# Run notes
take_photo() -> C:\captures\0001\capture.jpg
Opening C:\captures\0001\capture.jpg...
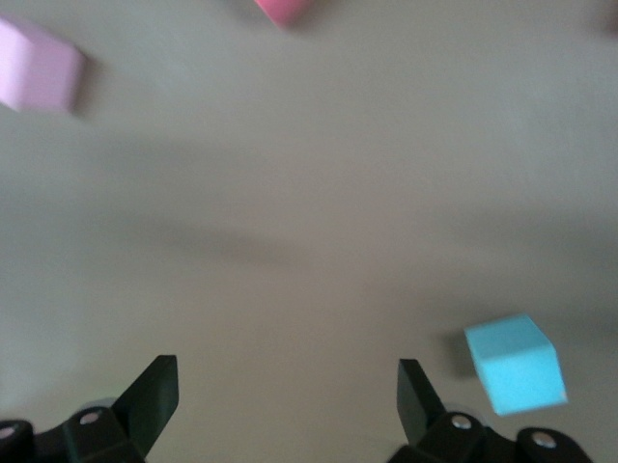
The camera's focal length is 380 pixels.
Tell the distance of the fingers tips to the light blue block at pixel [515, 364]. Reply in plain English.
I'd put it at 25.9 centimeters.
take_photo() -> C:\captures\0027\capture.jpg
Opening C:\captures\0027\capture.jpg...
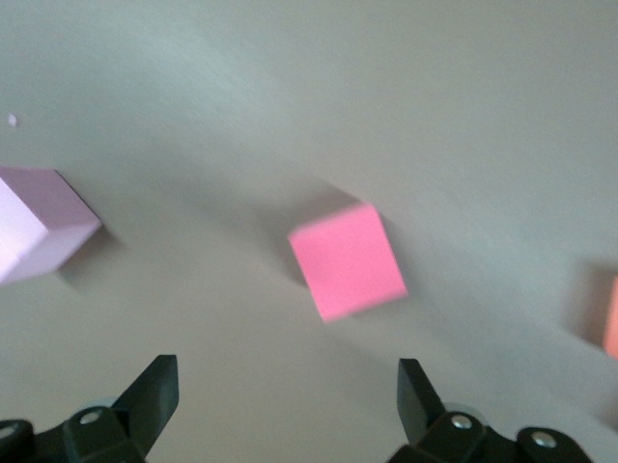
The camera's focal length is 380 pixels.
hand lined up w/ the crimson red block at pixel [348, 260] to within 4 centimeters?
no
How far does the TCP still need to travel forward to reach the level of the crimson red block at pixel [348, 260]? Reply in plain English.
About 8.8 centimeters along the axis.
